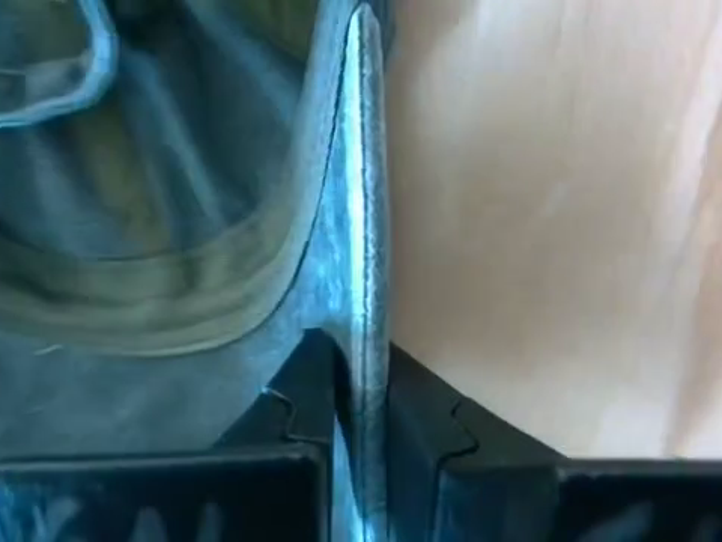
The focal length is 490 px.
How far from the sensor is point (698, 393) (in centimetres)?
12.0

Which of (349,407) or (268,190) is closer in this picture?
(349,407)

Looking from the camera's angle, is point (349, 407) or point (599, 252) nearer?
point (349, 407)

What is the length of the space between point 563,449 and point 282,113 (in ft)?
0.352

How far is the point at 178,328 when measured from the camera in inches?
4.69

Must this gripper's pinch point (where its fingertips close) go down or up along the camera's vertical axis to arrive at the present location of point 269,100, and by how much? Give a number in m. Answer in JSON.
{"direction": "up", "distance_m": 0.057}

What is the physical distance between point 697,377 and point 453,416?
0.081 m

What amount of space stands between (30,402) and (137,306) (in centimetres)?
4.2

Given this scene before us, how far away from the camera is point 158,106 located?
10.7 centimetres

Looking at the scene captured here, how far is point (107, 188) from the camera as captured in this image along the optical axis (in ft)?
0.365

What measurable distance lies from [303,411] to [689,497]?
44 millimetres

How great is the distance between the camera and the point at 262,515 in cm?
3.5

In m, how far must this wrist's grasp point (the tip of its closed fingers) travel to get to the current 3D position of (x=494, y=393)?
0.040

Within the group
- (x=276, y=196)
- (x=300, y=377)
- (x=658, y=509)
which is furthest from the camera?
(x=276, y=196)

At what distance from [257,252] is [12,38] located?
72 mm

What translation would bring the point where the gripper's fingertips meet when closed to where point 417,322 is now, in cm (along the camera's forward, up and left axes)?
(1.9, 0.6, -1.4)

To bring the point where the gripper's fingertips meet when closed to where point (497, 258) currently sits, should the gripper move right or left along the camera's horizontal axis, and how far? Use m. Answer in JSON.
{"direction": "right", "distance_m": 0.033}

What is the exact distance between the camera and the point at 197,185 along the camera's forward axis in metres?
0.111

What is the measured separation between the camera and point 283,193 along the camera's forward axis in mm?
107

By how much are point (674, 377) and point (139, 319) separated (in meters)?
0.130

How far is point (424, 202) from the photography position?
12.3cm

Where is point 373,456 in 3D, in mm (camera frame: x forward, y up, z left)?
(80, -30, -2)

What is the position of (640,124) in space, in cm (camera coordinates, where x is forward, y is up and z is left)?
(11.2, 3.2, -6.1)

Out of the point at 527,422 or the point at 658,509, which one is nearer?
the point at 658,509

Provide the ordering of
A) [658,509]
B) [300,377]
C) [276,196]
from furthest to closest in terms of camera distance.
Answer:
[276,196], [300,377], [658,509]

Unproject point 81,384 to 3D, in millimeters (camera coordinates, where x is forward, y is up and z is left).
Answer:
(122, -30, 74)

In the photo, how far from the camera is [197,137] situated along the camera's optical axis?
10.9 centimetres
